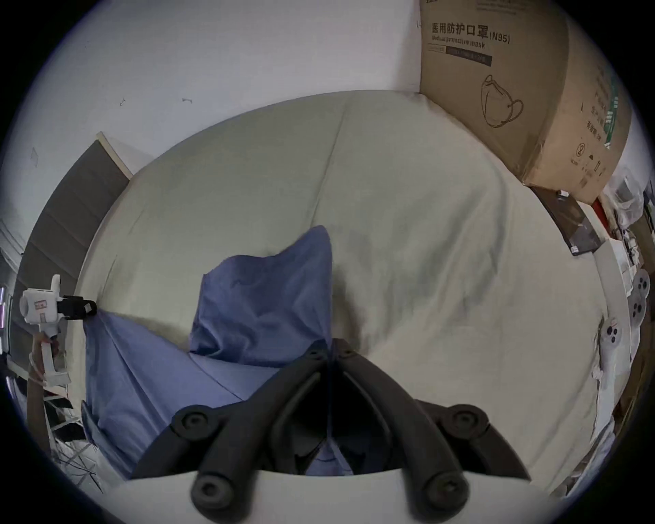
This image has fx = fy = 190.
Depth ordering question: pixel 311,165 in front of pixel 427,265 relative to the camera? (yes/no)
no

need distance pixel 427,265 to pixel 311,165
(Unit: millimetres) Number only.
225

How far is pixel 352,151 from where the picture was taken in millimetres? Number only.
289

